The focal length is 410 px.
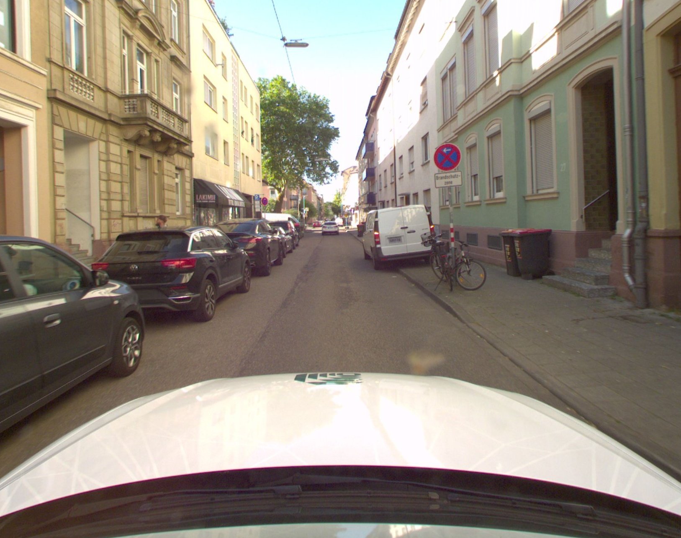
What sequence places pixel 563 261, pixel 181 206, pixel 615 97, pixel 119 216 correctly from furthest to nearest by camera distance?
pixel 181 206, pixel 119 216, pixel 563 261, pixel 615 97

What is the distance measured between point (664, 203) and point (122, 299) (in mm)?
7224

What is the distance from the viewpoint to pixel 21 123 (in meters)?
8.35

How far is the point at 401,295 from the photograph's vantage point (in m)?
8.34

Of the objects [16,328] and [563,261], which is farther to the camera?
[563,261]

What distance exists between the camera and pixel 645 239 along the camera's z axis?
20.7 feet

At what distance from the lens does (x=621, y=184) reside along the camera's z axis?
6.76 meters

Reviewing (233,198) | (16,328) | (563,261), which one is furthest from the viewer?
(233,198)

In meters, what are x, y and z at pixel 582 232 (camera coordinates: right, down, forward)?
(4.71, -0.74, 8.15)

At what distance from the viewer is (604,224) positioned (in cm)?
816

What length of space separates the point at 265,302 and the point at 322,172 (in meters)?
55.9

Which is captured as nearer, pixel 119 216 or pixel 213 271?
pixel 213 271

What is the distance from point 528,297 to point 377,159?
35540 millimetres

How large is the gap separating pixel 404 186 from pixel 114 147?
61.7 ft

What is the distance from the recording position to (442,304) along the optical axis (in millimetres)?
7491

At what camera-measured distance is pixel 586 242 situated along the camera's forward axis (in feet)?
26.8

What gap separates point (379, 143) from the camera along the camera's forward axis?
3868 cm

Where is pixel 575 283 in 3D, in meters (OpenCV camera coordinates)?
(4.05, 0.22, 7.33)

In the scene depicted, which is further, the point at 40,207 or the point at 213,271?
the point at 40,207

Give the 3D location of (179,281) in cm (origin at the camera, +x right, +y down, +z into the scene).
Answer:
(-237, 17, 589)

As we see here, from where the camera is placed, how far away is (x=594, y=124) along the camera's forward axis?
7924mm

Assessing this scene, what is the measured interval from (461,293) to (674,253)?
320cm

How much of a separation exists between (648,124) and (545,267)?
3513 mm
